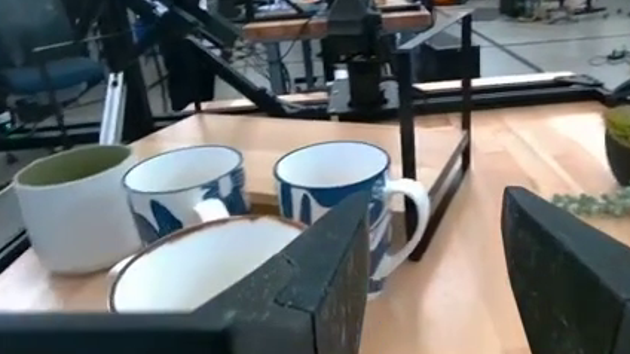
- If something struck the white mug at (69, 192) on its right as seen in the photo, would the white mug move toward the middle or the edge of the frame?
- The edge.
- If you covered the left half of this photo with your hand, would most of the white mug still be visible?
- No.
